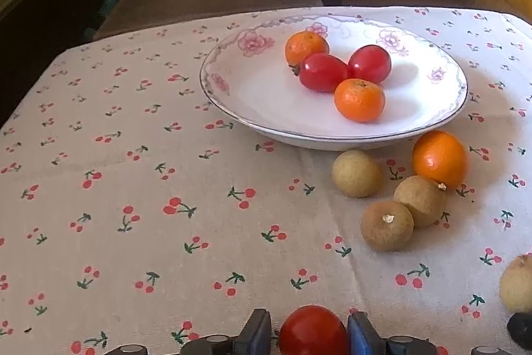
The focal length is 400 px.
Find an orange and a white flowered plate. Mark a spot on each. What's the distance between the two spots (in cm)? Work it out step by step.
Orange: pixel (438, 159), depth ~ 20.7 cm
White flowered plate: pixel (250, 97), depth ~ 26.4 cm
Difference in the image plane ~ 12.5 cm
Depth difference = 26.4 - 20.7 = 5.7 cm
Distance = sqrt(difference in the image plane**2 + depth difference**2) = sqrt(12.5**2 + 5.7**2) = 13.7 cm
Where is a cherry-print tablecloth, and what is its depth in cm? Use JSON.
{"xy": [102, 203], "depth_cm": 21.0}
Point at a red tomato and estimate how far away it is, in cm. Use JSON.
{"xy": [313, 340], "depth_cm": 13.8}
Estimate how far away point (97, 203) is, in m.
0.21
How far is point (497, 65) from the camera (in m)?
0.33
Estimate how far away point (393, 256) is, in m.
0.20
